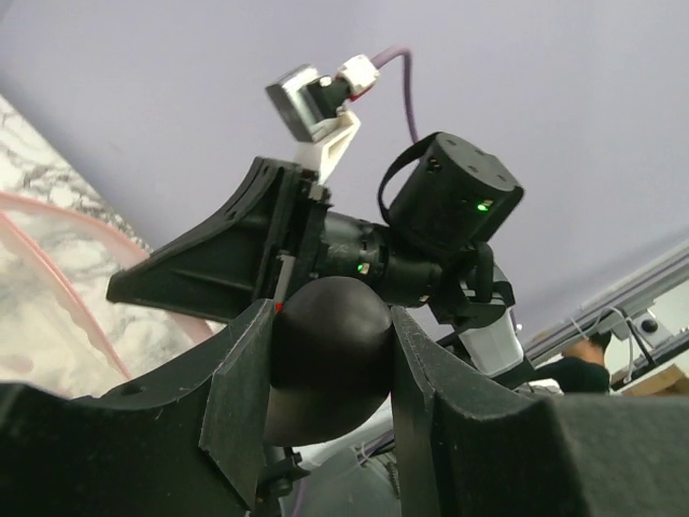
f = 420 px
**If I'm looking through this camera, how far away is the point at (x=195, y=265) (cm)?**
24.0 cm

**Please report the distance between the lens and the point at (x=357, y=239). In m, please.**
0.270 m

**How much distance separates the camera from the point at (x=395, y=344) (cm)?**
12.4 cm

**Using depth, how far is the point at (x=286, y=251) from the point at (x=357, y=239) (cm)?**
4.9 cm

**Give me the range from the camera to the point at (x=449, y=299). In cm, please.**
31.2 cm

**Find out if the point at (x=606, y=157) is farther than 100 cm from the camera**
nope

